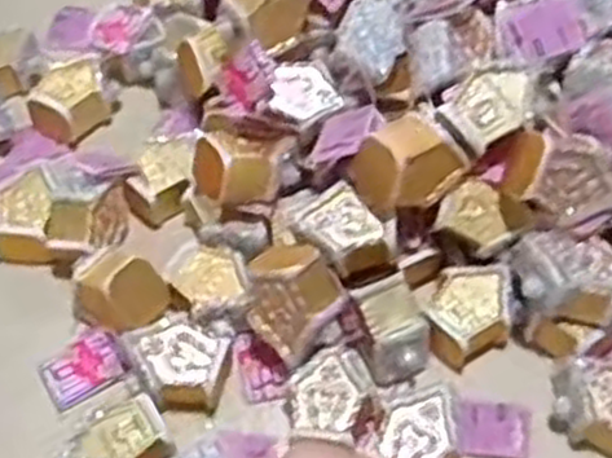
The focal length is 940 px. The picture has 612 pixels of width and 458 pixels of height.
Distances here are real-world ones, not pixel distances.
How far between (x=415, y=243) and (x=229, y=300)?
0.157 metres

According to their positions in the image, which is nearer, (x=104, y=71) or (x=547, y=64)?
(x=547, y=64)

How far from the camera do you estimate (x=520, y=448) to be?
0.721 metres

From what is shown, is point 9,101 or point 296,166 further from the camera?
point 9,101

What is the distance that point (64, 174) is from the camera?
0.834m

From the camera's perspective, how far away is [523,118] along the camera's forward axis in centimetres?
71.8

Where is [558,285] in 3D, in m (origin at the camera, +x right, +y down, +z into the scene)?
(0.187, 0.042, 0.700)

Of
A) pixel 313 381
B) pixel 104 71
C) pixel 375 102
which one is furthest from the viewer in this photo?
pixel 104 71

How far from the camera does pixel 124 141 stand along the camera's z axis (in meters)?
0.898

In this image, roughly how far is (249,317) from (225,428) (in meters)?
0.089

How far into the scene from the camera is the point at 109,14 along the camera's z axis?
92.1cm

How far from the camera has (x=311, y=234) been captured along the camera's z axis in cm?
72.7

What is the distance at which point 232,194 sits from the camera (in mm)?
760

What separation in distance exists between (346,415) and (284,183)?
0.663 ft

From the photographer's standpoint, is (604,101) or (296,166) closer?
(604,101)

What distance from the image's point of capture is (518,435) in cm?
72.5

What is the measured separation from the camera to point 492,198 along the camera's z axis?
0.750 meters

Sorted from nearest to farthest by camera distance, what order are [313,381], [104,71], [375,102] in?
[313,381], [375,102], [104,71]

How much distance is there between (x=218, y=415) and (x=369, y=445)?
131 mm

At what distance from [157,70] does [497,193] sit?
355 millimetres

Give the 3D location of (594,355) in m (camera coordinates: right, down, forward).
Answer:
(0.221, 0.097, 0.722)

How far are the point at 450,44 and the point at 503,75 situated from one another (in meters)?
0.070

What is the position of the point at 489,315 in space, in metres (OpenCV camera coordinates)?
(0.144, 0.068, 0.740)
